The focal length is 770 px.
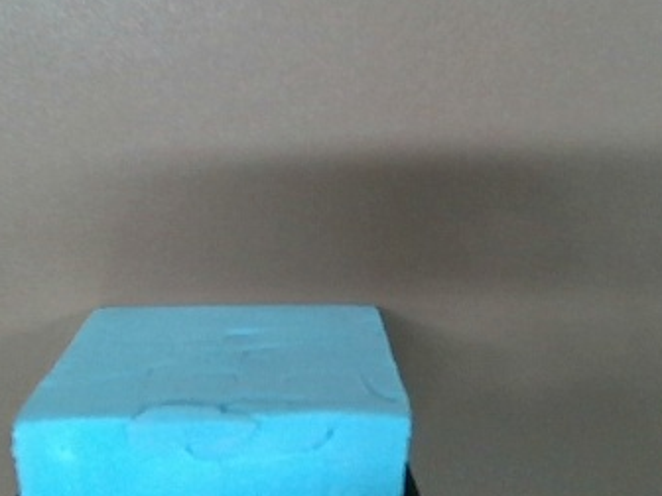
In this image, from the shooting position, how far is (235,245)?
0.168 metres

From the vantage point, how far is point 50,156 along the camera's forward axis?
0.162 metres

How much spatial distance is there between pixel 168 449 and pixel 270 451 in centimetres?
1.5

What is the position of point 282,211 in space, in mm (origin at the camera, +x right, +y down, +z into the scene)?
(-11, -8, 167)

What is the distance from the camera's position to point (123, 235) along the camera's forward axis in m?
0.167

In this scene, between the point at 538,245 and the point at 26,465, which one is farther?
the point at 538,245

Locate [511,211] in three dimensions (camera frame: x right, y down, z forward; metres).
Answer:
(0.039, -0.008, 0.168)

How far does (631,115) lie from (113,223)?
114 mm

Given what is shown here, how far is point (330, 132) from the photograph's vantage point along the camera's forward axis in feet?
0.534

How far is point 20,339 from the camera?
0.566 feet

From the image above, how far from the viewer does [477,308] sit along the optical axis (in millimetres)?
174

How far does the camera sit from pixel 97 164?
0.163 metres

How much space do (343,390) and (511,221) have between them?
0.065m

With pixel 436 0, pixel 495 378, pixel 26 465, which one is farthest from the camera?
pixel 495 378

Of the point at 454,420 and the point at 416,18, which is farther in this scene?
the point at 454,420

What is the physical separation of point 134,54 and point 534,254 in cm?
9.7

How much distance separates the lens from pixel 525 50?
160 millimetres

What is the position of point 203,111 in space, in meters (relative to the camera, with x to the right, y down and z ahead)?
(-0.027, -0.029, 0.161)

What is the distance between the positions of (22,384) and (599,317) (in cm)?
13.3

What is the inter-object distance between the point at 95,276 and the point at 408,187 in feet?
0.238

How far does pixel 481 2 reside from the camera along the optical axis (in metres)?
0.157

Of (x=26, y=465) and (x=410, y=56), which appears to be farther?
(x=410, y=56)

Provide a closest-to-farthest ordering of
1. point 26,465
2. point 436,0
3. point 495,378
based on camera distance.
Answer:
point 26,465 < point 436,0 < point 495,378
